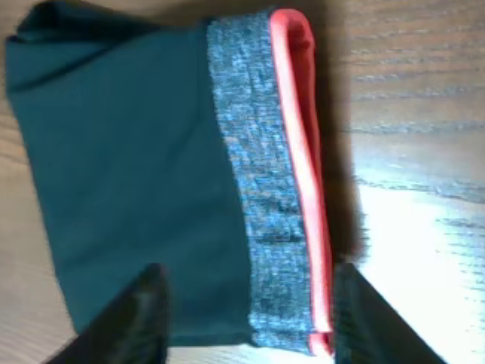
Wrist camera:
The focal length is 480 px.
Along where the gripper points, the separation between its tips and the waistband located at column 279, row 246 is 131 mm.
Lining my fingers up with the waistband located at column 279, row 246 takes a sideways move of 14 mm right.
